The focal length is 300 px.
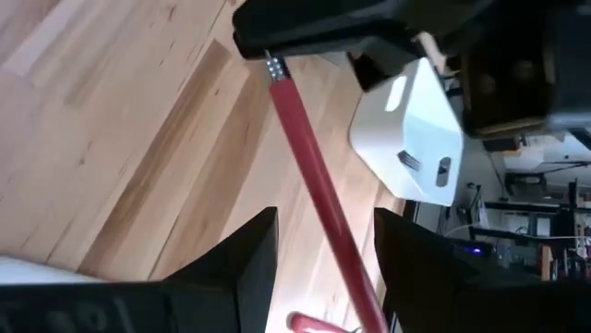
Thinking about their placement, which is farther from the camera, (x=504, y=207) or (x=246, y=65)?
(x=504, y=207)

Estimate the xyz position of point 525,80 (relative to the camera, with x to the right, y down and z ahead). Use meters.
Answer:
(0.093, -0.036, 0.122)

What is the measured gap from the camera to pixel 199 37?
249 mm

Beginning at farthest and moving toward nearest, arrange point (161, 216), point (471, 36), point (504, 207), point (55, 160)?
point (504, 207)
point (161, 216)
point (55, 160)
point (471, 36)

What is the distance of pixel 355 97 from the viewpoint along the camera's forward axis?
0.414 m

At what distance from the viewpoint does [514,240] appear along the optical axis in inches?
114.05

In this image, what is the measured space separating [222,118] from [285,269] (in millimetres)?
168

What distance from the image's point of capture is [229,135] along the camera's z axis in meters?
0.269

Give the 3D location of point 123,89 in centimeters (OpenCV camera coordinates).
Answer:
(-12.4, -5.4, 20.7)

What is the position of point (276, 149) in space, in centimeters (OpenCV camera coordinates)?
(-2.5, -1.8, 30.9)

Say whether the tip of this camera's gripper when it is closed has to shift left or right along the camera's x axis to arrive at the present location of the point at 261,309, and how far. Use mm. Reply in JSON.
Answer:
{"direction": "left", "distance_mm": 21}

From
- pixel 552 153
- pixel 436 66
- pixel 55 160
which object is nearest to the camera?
pixel 55 160

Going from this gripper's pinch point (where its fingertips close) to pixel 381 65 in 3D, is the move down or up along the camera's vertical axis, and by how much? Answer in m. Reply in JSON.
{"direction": "up", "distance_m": 0.069}

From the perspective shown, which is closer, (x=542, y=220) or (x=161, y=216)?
(x=161, y=216)

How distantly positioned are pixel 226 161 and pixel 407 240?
8.34 inches

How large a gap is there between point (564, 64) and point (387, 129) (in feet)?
0.803

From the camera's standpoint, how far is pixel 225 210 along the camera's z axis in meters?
0.265

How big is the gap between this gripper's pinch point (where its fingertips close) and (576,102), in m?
0.103

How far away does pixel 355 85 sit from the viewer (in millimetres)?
414

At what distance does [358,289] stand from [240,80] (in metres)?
0.226

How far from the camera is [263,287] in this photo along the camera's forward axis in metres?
0.082

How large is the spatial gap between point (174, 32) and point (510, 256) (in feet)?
10.652

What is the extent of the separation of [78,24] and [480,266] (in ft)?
0.808

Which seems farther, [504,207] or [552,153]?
[552,153]

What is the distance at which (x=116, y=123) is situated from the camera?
20.4 cm

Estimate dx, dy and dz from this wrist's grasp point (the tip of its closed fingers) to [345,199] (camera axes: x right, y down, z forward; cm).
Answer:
(4.9, 2.4, 28.7)

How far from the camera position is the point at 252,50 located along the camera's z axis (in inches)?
4.25
